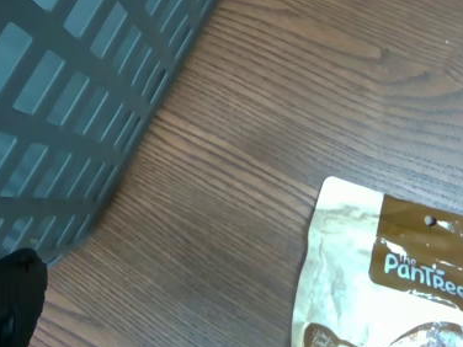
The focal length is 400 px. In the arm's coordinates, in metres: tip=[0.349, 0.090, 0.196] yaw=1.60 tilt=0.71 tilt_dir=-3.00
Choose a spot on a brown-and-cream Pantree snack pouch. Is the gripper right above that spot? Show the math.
Brown-and-cream Pantree snack pouch: at (394, 247)
Spot straight below the gripper: (275, 247)
Error right in the picture ~ 0.079 m
Error up in the picture ~ 0.001 m
Picture right, in the arm's axes = (cos(yaw), sin(yaw)) = (cos(1.60), sin(1.60)) = (-0.029, 1.000)
Picture up, in the arm's axes = (-sin(yaw), cos(yaw)) = (-1.000, -0.029)
Move = error right * picture right + error up * picture up = 0.079 * (-0.029, 1.000) + 0.001 * (-1.000, -0.029) = (-0.003, 0.079) m
Goal = tip + move = (0.349, 0.090) + (-0.003, 0.079) = (0.346, 0.169) m
Distance to move = sqrt((-0.003)**2 + 0.079**2) = 0.079 m
Lined up (within 0.02 m)? 0.079 >= 0.02, so no
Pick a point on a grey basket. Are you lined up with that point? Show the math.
Grey basket: at (33, 9)
Spot straight below the gripper: (275, 247)
Error right in the picture ~ -0.078 m
Error up in the picture ~ 0.084 m
Picture right, in the arm's axes = (cos(yaw), sin(yaw)) = (cos(1.60), sin(1.60)) = (-0.029, 1.000)
Picture up, in the arm's axes = (-sin(yaw), cos(yaw)) = (-1.000, -0.029)
Move = error right * picture right + error up * picture up = -0.078 * (-0.029, 1.000) + 0.084 * (-1.000, -0.029) = (-0.082, -0.080) m
Goal = tip + move = (0.349, 0.090) + (-0.082, -0.080) = (0.267, 0.010) m
Distance to move = sqrt((-0.082)**2 + (-0.080)**2) = 0.115 m
Lined up (within 0.02 m)? 0.115 >= 0.02, so no
